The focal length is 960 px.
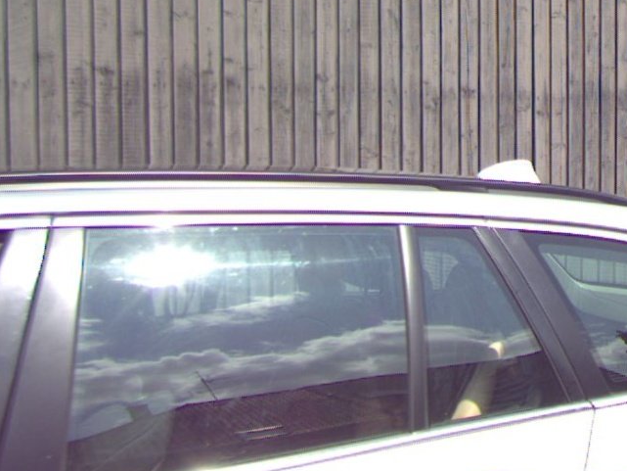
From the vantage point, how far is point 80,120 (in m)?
5.13

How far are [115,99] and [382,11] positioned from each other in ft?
4.95

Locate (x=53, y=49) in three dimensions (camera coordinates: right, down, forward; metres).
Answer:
(-1.23, -0.88, 5.06)

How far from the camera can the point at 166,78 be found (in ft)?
17.2

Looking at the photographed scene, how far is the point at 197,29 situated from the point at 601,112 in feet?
8.49

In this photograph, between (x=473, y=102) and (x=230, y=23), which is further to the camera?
(x=473, y=102)

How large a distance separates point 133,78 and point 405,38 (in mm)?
1521

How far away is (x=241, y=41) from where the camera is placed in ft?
17.5

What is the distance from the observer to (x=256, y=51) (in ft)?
17.5

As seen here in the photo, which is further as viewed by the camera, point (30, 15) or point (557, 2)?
point (557, 2)

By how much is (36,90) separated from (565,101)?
120 inches

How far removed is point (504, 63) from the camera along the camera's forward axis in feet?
19.0

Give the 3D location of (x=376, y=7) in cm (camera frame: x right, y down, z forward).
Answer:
(36, -125, 549)

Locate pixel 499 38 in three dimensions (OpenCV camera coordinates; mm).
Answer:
(1130, -1160, 5795)

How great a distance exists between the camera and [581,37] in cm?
592

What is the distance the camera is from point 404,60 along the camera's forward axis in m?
5.60

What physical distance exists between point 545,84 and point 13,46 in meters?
2.96

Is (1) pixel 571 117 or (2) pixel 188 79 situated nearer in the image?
(2) pixel 188 79

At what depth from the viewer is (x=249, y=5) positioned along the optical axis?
5311 mm

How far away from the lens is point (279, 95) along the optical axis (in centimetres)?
542

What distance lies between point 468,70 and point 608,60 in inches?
39.6
